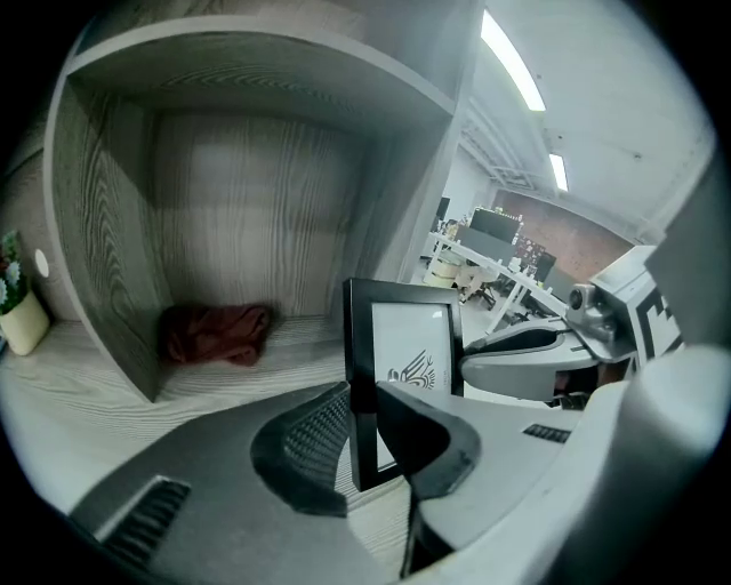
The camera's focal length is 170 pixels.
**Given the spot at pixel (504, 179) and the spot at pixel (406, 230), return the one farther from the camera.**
spot at pixel (504, 179)

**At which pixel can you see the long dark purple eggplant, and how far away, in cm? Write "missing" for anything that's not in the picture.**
missing

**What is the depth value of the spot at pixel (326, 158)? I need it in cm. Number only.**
17.0

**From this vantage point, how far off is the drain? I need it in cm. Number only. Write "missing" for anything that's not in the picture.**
missing

